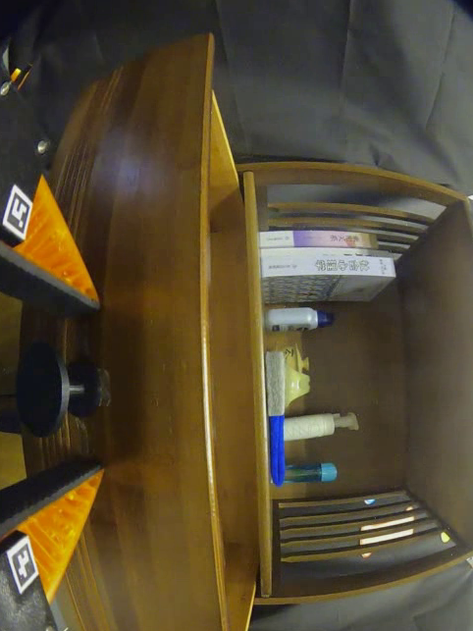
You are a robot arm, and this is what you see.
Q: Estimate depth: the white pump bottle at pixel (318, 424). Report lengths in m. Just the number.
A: 0.559
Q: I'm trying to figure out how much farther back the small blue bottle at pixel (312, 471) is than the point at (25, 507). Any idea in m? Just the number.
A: 0.470
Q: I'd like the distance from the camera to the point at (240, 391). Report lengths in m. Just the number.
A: 0.425
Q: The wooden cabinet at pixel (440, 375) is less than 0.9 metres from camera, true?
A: Yep
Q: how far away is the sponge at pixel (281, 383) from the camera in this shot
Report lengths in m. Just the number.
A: 0.340
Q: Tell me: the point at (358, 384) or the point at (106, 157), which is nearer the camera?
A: point at (106, 157)
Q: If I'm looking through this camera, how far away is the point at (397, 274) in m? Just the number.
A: 0.667
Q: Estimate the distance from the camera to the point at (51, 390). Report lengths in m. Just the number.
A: 0.105
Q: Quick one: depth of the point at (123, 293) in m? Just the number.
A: 0.150
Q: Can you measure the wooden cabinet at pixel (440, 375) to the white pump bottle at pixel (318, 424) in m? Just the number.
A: 0.291
